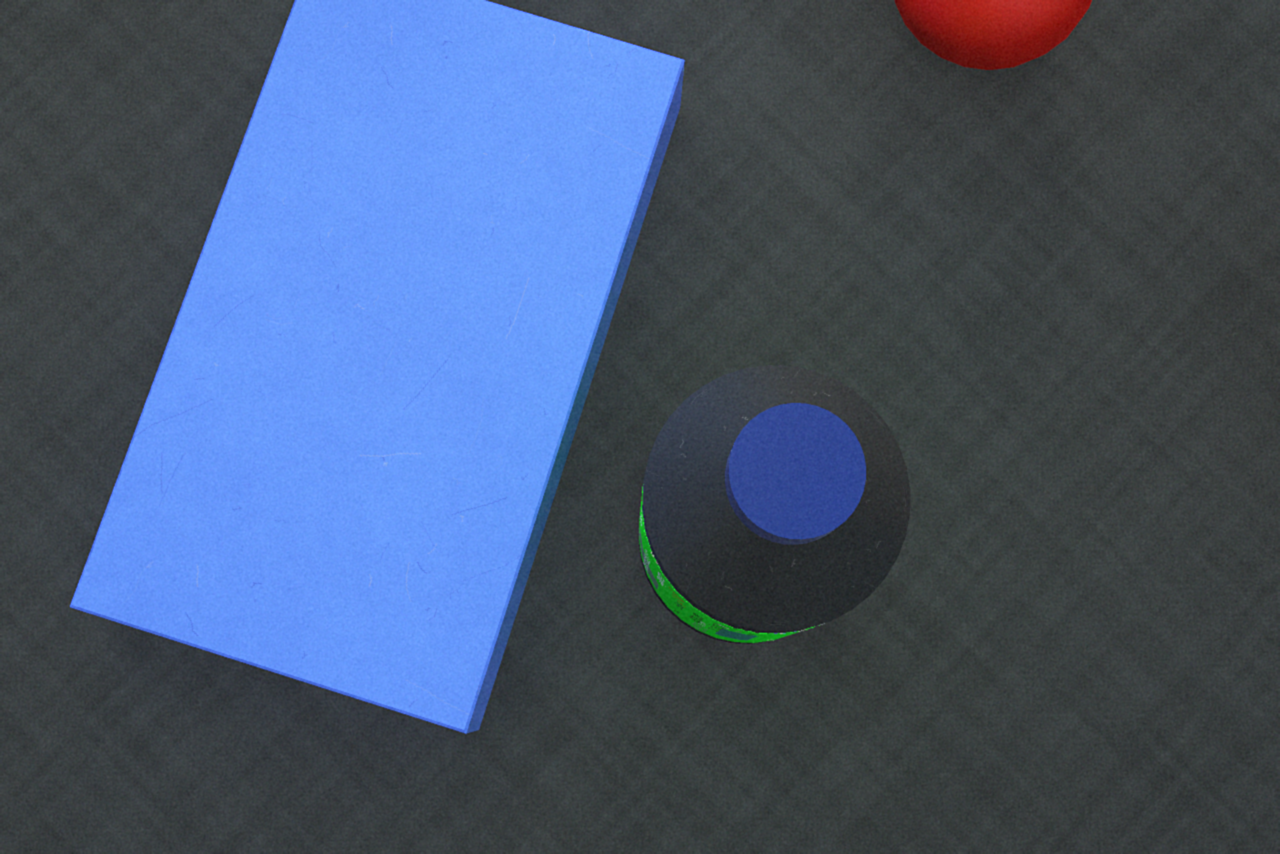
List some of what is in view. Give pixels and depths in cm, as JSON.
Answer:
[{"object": "box", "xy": [387, 349], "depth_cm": 45.9}]

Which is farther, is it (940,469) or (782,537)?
(940,469)

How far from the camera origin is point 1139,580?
491mm

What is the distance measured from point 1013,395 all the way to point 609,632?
0.489ft

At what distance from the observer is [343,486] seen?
0.452 meters

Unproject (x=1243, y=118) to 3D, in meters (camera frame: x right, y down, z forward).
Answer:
(0.199, -0.102, 0.516)

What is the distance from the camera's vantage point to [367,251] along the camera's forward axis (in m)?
0.464

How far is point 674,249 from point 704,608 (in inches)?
6.35

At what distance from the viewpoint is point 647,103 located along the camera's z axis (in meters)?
0.472

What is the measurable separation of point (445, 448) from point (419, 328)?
3.7 centimetres

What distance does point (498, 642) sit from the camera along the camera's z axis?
1.492 feet

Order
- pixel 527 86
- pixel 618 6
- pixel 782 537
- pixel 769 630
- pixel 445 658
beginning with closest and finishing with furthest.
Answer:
pixel 782 537 → pixel 769 630 → pixel 445 658 → pixel 527 86 → pixel 618 6

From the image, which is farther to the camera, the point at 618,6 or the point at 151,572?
the point at 618,6

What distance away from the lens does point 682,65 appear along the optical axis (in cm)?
47.5

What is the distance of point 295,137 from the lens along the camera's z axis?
46.9cm

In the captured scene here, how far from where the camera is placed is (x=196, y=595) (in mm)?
447

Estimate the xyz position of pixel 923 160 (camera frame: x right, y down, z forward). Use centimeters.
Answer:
(9.3, -8.7, 51.3)

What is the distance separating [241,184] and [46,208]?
0.084 metres
